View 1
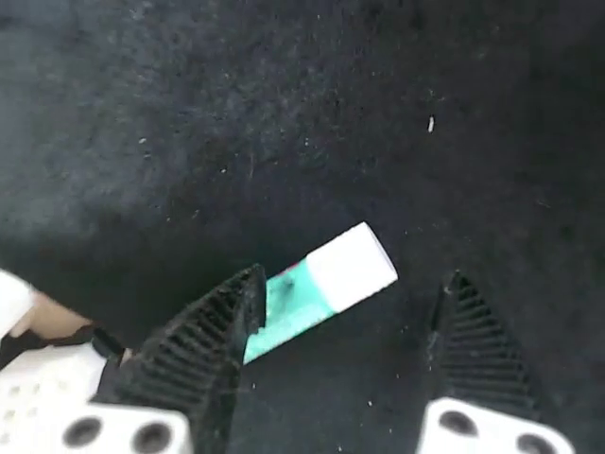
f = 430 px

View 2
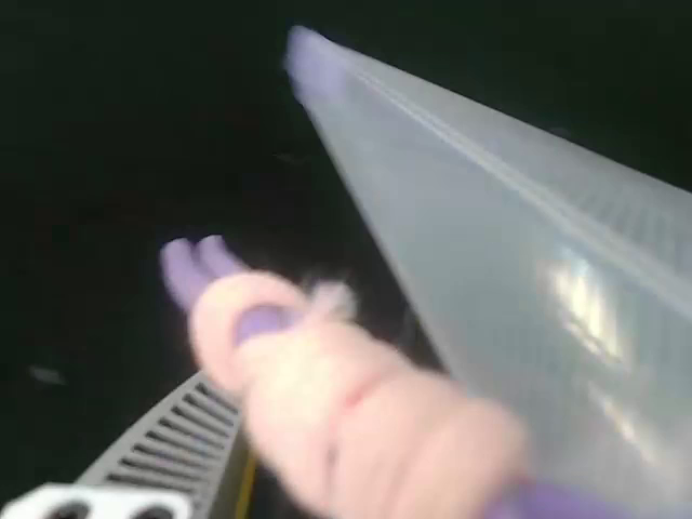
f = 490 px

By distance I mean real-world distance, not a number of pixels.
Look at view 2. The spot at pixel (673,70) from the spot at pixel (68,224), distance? 0.340 meters
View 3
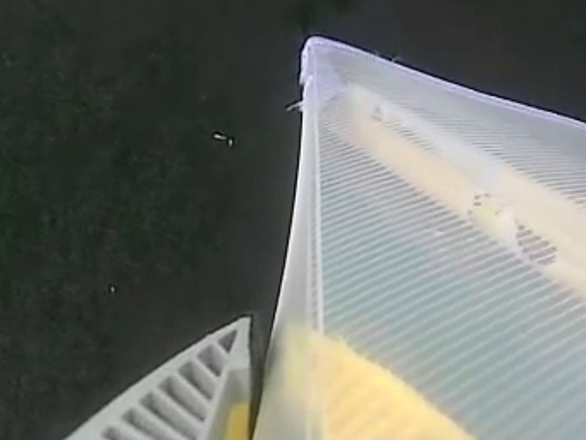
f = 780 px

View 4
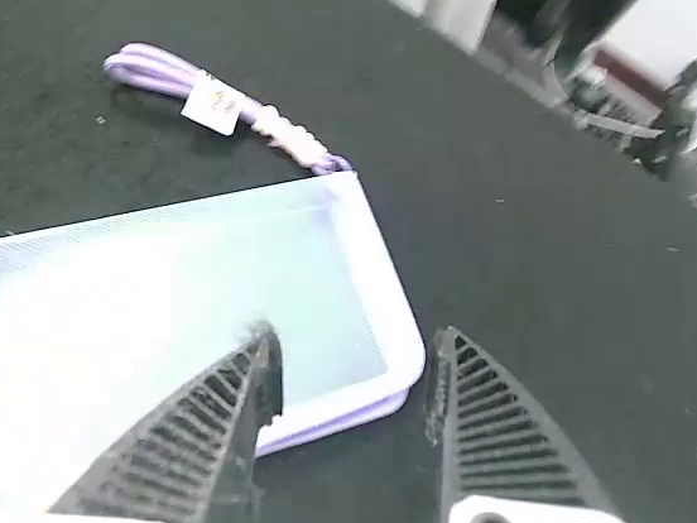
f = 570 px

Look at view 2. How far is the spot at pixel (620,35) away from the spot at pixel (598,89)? 0.055 meters
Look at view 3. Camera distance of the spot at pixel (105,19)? 0.251 meters
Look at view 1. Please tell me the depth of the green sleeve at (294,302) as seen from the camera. 0.132 meters
